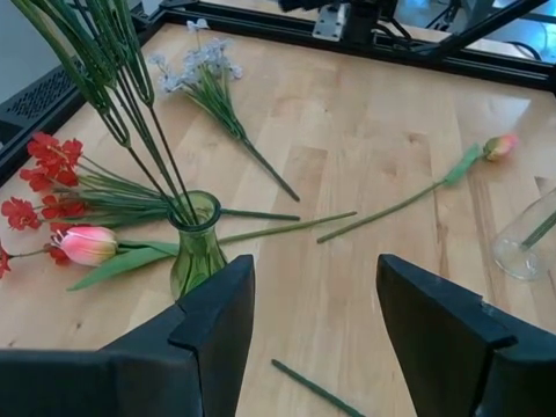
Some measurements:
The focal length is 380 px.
**Question:** Report x, y, z in cm for the pink bud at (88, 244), relative to the camera, with axes x right, y down, z forward.
**Answer:** (-17.3, 2.9, 33.7)

**Question:** Taking the camera as the origin, where is the bloom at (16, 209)? Express it as x, y, z in cm along x right, y down, z forward.
**Answer:** (-26.0, -0.4, 36.7)

**Question:** Hey, could you tell me where the green vase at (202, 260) sits relative to the gripper camera? Give me x, y, z in cm, with the axes defined as x right, y down, z forward.
**Answer:** (-5.9, 3.6, 28.4)

